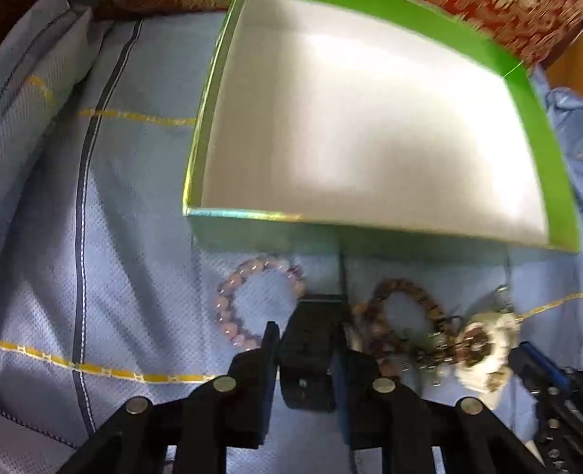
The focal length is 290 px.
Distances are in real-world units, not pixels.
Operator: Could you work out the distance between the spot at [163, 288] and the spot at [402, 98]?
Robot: Around 23.5 centimeters
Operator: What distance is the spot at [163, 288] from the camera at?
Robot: Around 14.9 centimeters
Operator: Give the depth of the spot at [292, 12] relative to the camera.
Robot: Around 19.1 centimeters
